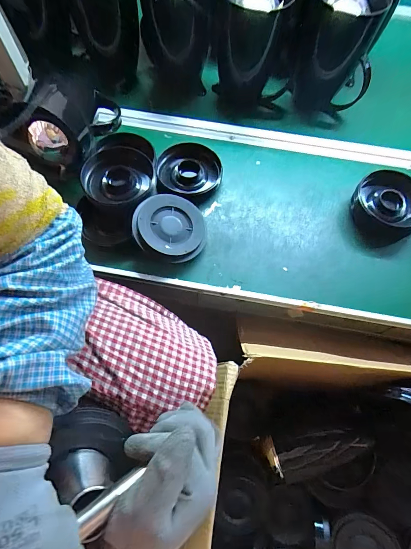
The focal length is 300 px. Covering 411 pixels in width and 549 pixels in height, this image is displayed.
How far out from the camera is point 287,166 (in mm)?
622

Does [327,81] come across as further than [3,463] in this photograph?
Yes

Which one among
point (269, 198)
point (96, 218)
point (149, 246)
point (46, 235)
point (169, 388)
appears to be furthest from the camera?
point (269, 198)

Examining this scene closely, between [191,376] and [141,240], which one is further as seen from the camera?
[141,240]

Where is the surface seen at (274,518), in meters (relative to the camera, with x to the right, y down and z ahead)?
(0.148, 0.525, 0.611)

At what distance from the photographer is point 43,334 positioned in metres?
0.23

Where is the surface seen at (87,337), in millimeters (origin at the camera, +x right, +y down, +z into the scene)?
(-136, 73, 340)

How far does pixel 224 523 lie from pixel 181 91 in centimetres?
97.3

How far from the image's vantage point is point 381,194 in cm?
55.0

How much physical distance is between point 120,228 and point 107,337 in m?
0.24

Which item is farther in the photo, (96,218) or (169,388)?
(96,218)

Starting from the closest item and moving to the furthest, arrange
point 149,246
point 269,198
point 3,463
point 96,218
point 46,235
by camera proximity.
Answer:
point 3,463 → point 46,235 → point 149,246 → point 96,218 → point 269,198

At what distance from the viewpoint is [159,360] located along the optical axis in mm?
342

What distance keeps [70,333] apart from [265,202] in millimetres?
445

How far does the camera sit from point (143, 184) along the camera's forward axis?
562 mm

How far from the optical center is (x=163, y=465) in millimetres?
195

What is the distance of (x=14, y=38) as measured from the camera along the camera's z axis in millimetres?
538

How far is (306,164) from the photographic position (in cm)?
62.5

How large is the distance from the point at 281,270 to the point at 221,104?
0.44 metres

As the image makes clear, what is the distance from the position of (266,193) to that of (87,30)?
0.53m

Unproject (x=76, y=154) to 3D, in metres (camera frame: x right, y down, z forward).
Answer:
(-0.222, -0.206, 0.527)

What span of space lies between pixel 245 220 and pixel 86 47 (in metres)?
0.56

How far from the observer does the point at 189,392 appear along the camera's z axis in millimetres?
342
